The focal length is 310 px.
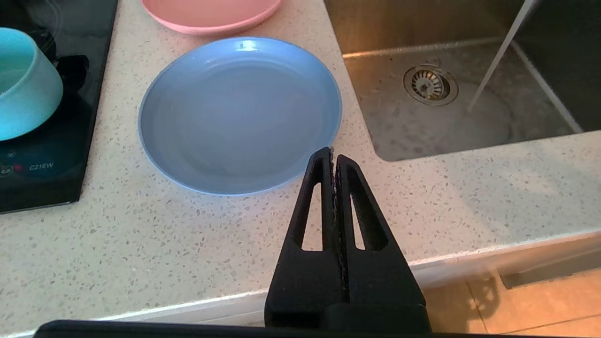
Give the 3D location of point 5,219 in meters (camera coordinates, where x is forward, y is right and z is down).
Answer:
(0.264, -0.258, 0.042)

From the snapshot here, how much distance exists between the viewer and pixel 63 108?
31.5 cm

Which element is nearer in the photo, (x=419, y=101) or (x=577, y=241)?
(x=577, y=241)

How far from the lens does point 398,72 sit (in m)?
0.661

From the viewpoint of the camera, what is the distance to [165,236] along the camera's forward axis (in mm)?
262

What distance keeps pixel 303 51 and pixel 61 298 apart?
1.027 feet

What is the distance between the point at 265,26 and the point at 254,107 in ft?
0.459

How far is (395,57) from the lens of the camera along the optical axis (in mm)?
683

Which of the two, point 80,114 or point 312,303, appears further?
point 80,114

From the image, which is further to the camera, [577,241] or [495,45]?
[495,45]

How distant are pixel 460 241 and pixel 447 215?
0.024 m

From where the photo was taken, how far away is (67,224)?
26.3 cm

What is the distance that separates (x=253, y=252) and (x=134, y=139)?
169mm

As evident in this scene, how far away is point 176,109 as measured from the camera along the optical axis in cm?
31.5

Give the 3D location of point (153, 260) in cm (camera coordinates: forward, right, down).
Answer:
(25.2, -12.3, 7.4)

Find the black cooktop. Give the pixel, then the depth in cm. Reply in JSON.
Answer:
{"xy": [42, 164], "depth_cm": 28.4}

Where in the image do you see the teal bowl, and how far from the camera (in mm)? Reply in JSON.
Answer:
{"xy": [26, 89], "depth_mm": 268}

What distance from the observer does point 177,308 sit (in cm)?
23.7

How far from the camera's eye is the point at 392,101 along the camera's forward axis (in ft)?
2.031
